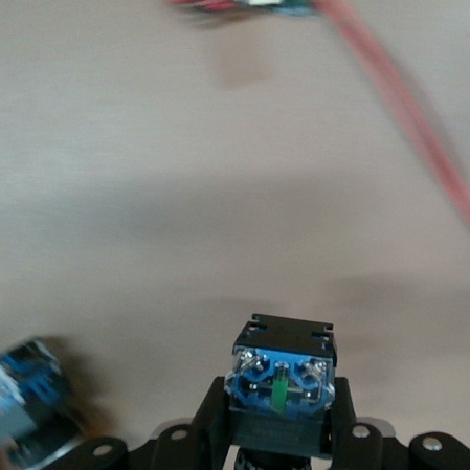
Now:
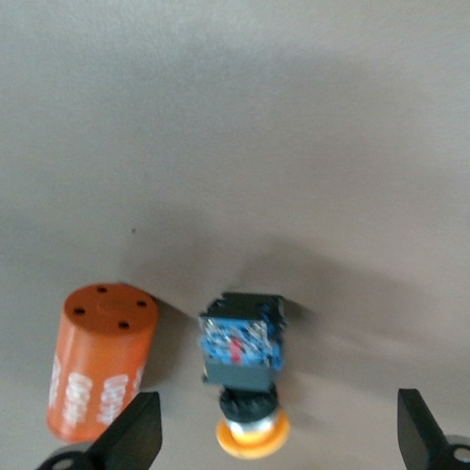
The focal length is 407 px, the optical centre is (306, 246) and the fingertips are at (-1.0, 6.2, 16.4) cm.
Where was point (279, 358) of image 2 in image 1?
[45, 388]
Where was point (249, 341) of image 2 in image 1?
out of view
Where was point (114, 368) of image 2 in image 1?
out of view
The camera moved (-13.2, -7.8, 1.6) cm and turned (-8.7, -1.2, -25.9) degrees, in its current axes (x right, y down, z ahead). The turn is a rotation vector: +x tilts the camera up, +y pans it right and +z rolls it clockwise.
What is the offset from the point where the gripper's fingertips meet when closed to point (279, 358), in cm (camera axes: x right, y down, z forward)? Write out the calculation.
Match in image 1: (45, 388)
Lens distortion: small
Corrected for the turn = (45, 388) rotated by (8.7, 1.2, 25.9) degrees = (40, 202)
Shift in x = 40 - 279 = -239 px
Pixels from centre = 40 - 306 = -266 px
Depth = (focal length * move right - pixels from centre * move ahead) / shift = (407 * (-13.2) - (-266) * 1.6) / (-239) = (-5372.4 - (-425.6)) / (-239) = -4946.8 / (-239) = 20.7 cm
Right of the camera = (x - centre x) * depth / focal length = (279 - 306) * 20.7 / 407 = -1.4 cm
Down from the camera = (y - centre y) * depth / focal length = (358 - 246) * 20.7 / 407 = 5.7 cm
From the fingertips = (right, down, depth) - fingertips = (-1.4, 5.7, 20.7) - (-1.0, 6.2, 16.4) = (-0.4, -0.5, 4.3) cm
Between the fingers? no
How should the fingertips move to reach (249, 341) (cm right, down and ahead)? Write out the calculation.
Match in image 1: out of view, so can't triangulate
Depth by eye: about 18.9 cm
Right of the camera = (x - centre x) * depth / focal length = (249 - 306) * 18.9 / 407 = -2.6 cm
Down from the camera = (y - centre y) * depth / focal length = (341 - 246) * 18.9 / 407 = 4.4 cm
From the fingertips = (right, down, depth) - fingertips = (-2.6, 4.4, 18.9) - (-1.0, 6.2, 16.4) = (-1.6, -1.8, 2.5) cm
Between the fingers? no
